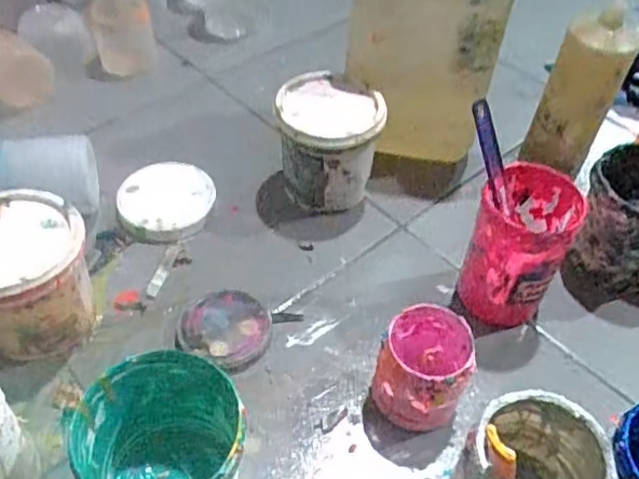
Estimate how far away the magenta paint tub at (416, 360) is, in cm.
61.0
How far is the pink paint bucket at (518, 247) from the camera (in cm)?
67.7
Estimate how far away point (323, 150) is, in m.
0.72
